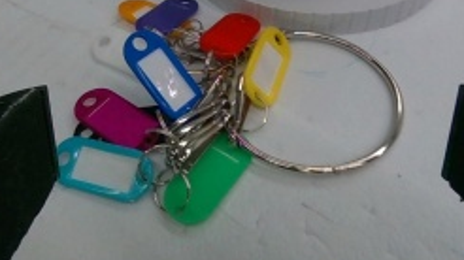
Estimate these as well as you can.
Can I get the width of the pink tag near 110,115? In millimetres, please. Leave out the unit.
22
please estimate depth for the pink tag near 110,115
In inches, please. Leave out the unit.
7.5
